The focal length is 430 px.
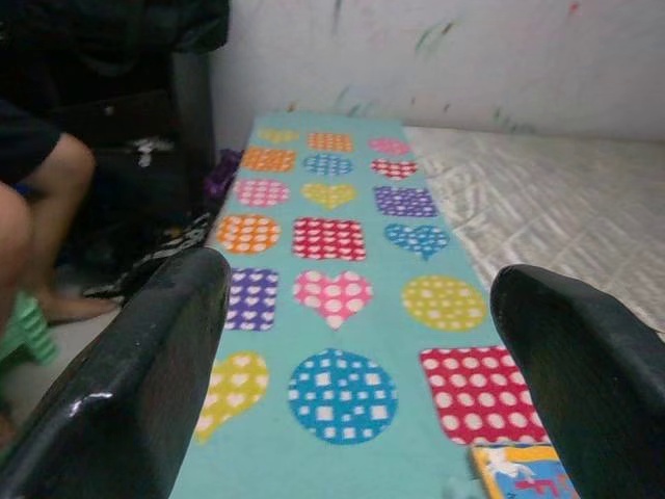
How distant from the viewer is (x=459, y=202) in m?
0.93

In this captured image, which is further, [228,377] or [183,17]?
[183,17]

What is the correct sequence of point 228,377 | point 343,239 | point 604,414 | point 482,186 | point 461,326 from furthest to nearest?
point 482,186 → point 343,239 → point 461,326 → point 228,377 → point 604,414

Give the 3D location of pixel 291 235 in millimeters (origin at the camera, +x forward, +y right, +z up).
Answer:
(753, -84, 25)

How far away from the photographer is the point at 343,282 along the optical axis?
655mm

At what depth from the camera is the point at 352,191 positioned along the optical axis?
36.06 inches

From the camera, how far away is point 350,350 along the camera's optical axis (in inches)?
21.14

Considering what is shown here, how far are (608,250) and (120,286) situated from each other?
1.13 metres

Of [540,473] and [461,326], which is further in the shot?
[461,326]

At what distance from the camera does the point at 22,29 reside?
0.87m

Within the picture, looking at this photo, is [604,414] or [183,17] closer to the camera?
[604,414]

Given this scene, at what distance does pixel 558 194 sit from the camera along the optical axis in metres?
1.00

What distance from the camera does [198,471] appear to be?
39.0 centimetres

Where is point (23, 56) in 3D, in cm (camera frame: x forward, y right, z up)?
(90.6, -68.1, 41.6)

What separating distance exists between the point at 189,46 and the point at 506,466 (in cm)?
94.2

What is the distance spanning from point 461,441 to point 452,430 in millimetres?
14

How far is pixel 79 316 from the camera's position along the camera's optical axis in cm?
104.1

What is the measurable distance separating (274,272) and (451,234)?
353 mm

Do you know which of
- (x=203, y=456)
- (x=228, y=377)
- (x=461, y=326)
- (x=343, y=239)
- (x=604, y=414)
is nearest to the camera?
(x=604, y=414)

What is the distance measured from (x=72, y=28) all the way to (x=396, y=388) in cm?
94.5

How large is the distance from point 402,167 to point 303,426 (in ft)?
2.46

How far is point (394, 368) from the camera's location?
51.9 centimetres

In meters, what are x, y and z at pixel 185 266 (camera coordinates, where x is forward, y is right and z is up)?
(0.084, -0.031, -0.003)
